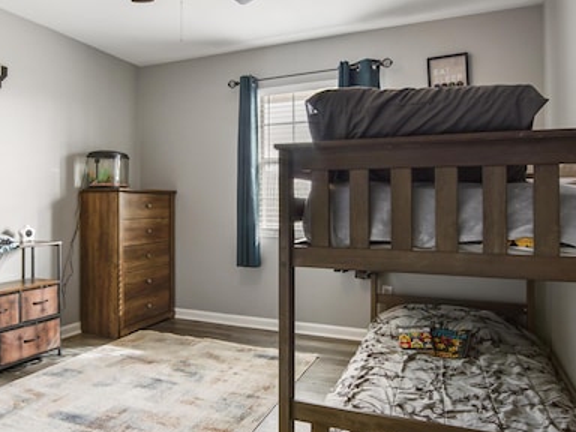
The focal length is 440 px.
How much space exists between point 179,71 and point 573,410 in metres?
4.05

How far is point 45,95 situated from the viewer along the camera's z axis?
3.51 meters

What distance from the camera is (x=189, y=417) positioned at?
7.48 feet

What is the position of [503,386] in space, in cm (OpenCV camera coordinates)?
(93, 74, 199)

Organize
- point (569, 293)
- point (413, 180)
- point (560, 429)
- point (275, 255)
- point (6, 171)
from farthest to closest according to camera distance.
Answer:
point (275, 255), point (6, 171), point (569, 293), point (560, 429), point (413, 180)

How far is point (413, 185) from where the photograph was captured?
1.26 m

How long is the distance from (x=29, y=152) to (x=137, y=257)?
3.97ft

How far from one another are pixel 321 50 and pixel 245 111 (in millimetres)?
845

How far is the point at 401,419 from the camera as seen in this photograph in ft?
4.06

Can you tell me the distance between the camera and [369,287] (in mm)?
3731

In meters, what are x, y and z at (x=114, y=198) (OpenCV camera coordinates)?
(-1.45, -0.14, 3.64)

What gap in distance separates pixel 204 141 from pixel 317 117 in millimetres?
3168

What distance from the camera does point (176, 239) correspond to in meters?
4.42

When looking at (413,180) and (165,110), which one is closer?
(413,180)

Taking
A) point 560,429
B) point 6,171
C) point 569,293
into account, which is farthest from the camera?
point 6,171

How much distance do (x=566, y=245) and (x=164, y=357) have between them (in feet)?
9.07

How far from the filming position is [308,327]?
392cm

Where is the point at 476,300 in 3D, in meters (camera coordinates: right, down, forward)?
(1.35, 0.61, 3.28)

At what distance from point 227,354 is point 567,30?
2952 mm

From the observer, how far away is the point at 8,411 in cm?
227

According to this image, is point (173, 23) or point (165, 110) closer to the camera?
point (173, 23)

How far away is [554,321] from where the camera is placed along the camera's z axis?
288 centimetres

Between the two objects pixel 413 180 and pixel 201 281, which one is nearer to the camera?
pixel 413 180
